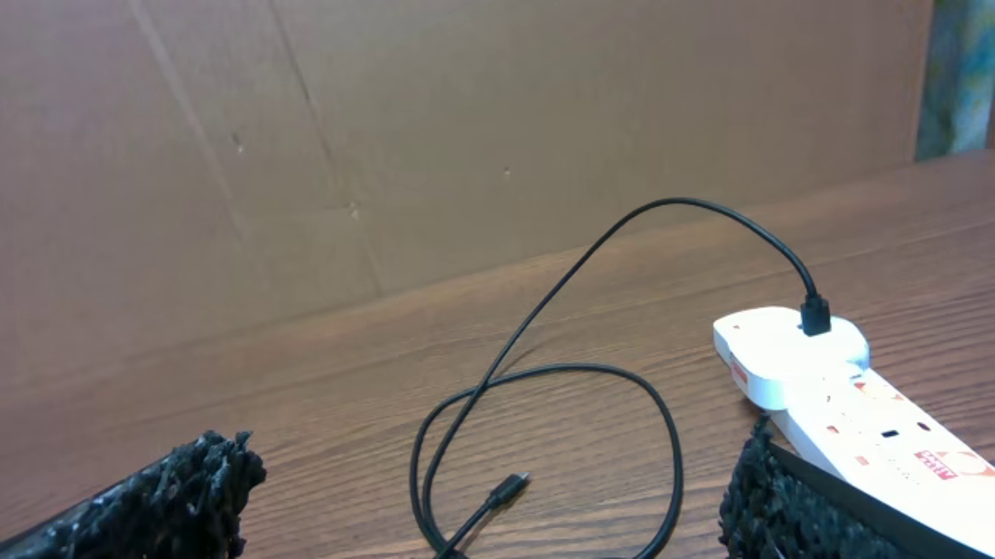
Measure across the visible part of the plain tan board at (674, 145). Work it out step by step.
Physical span ≈ 68.0 cm
Opposite edges: (331, 145), (911, 145)
Apparent span = 911 - 331 = 580 px
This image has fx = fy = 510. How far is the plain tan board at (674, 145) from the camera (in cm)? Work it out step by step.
Depth = focal length × physical span / apparent span = 510 × 68.0 / 580 = 59.8 cm
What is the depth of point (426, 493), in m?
0.337
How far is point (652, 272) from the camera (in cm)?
52.4
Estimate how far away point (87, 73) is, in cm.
54.9
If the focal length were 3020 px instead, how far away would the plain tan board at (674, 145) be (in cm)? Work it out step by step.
Depth = focal length × physical span / apparent span = 3020 × 68.0 / 580 = 354.1 cm
